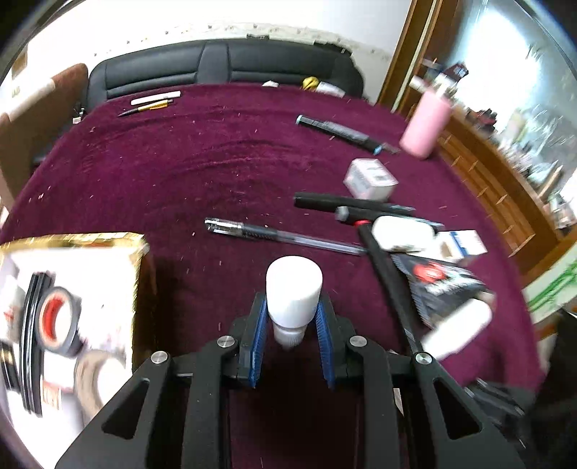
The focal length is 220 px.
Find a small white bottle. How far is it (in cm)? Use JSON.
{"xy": [294, 289], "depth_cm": 9.7}
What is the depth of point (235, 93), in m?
0.39
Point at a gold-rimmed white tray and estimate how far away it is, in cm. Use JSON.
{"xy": [137, 241], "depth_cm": 12.2}
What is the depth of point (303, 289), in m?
0.10
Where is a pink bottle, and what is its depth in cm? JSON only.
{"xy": [426, 125], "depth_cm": 31.5}
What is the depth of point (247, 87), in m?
0.42
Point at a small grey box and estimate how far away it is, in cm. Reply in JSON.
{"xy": [370, 179], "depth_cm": 22.2}
